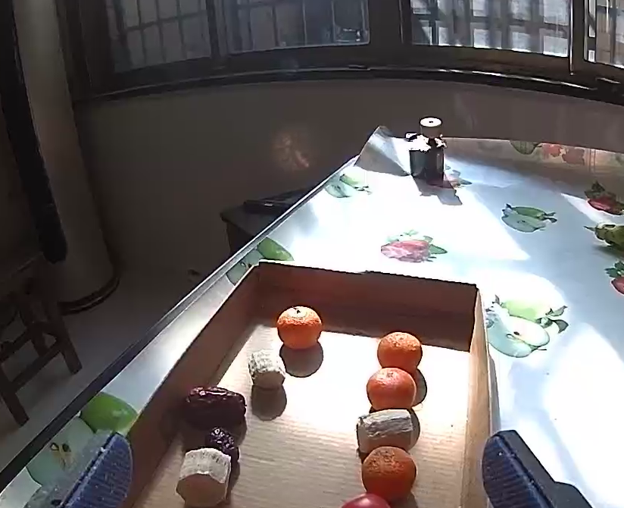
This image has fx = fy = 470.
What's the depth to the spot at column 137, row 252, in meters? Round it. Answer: About 2.1 metres.
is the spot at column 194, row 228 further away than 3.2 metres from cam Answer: no
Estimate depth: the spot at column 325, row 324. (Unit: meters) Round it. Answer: The camera is 0.4 metres from the spot at column 325, row 324.
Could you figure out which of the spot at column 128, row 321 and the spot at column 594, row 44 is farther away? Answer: That would be the spot at column 128, row 321.
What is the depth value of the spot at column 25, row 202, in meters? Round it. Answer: Approximately 1.7 metres.
